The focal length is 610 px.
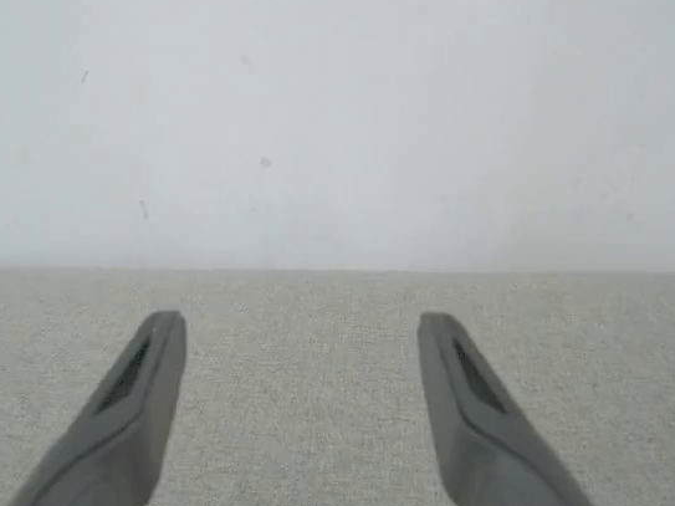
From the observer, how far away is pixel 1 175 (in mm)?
580

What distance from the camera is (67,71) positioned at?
1.703 feet

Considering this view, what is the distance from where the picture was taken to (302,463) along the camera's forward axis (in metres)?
0.28

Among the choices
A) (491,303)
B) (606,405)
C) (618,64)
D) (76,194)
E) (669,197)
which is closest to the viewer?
(606,405)

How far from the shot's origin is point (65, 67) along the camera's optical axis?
0.52 metres

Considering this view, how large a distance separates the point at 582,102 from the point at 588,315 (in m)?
0.19

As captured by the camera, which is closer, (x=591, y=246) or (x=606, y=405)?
(x=606, y=405)

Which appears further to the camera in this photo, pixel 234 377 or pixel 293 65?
pixel 293 65

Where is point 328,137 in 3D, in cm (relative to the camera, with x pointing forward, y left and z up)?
(53.0, 0.8, 9.9)

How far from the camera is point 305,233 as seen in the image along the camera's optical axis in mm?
580

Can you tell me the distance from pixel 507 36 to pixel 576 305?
8.34 inches

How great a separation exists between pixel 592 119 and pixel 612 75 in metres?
0.04

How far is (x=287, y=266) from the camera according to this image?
0.60m

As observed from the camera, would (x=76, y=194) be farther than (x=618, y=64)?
Yes

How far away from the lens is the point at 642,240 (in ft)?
1.81

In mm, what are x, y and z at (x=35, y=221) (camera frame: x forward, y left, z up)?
(604, 305, 31)

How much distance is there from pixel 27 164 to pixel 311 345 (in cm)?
37.8

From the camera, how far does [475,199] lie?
0.55 meters

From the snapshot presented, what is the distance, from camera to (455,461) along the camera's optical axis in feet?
0.29

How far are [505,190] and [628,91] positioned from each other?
121 mm

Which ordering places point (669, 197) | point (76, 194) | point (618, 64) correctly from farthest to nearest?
point (76, 194), point (669, 197), point (618, 64)

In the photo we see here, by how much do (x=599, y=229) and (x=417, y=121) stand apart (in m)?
0.19

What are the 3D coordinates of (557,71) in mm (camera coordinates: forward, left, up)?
(484, -170, 140)
